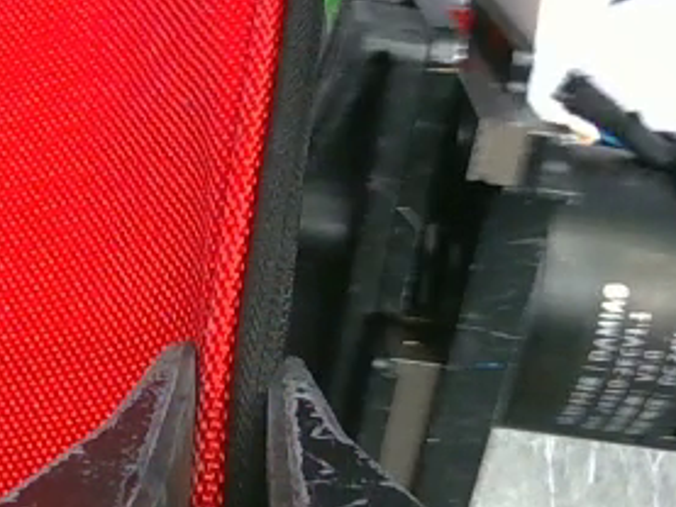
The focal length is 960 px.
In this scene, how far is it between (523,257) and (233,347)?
0.058m

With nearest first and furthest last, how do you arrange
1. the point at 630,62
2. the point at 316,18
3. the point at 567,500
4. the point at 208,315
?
the point at 208,315, the point at 316,18, the point at 567,500, the point at 630,62

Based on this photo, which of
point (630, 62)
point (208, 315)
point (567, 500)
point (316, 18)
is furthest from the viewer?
point (630, 62)

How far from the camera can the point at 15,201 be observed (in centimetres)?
17.4

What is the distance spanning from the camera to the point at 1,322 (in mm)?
165

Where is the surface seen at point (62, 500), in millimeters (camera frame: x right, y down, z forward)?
(-25, 23, 85)

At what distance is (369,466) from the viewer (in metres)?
0.098

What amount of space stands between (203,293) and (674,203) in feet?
0.309

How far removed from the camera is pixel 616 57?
898 mm

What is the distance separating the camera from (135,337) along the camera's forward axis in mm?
149

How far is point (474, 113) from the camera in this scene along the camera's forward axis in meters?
0.157

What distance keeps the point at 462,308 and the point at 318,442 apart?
6.6 cm

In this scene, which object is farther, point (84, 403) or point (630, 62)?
point (630, 62)

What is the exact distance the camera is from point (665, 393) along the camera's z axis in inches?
7.04

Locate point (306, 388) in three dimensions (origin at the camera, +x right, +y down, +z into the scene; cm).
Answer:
(-0.4, 1.8, 12.4)

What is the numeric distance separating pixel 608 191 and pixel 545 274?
0.070 ft

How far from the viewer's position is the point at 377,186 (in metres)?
0.166

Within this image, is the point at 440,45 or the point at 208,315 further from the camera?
the point at 440,45

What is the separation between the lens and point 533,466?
0.638 m

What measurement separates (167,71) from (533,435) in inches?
21.10

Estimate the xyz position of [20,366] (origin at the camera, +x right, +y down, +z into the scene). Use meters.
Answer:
(-0.054, 0.019, 0.160)
